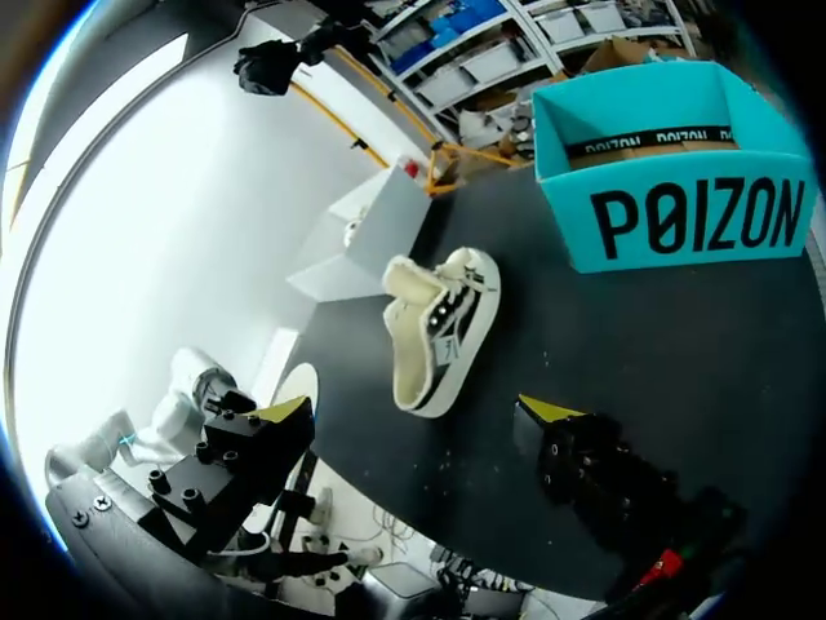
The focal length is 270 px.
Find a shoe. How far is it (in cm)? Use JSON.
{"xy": [440, 315], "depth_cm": 33.4}
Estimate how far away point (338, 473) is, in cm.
42.1
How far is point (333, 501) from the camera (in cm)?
134.0
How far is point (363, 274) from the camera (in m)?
0.547
